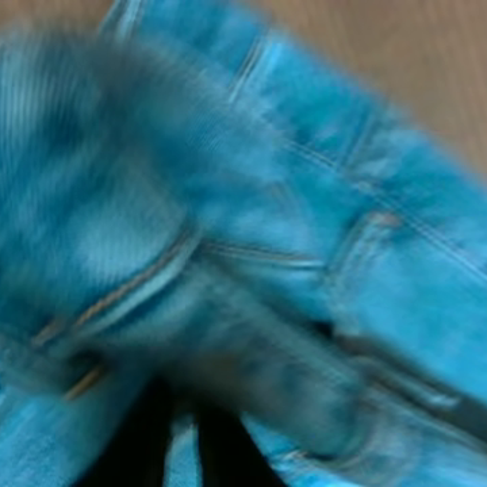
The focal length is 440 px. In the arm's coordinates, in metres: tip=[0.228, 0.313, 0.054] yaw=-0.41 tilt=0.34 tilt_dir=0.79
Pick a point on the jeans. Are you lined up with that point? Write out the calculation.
Jeans: pixel (145, 203)
Going straight down, the gripper lands at: (164, 324)
Error right in the image: about -0.006 m
Error up in the image: about 0.040 m
Image right, in the arm's axes = (cos(yaw), sin(yaw)) = (cos(-0.41), sin(-0.41)) = (0.917, -0.399)
Image up, in the arm's axes = (-sin(yaw), cos(yaw)) = (0.399, 0.917)
Move = error right * image right + error up * image up = -0.006 * (0.917, -0.399) + 0.040 * (0.399, 0.917) = (0.010, 0.039) m
New position = tip + move = (0.228, 0.313) + (0.010, 0.039) = (0.238, 0.352) m
Distance to move = sqrt(0.010^2 + 0.039^2) = 0.040 m
Lined up (within 0.02 m)? 0.040 >= 0.02, so no
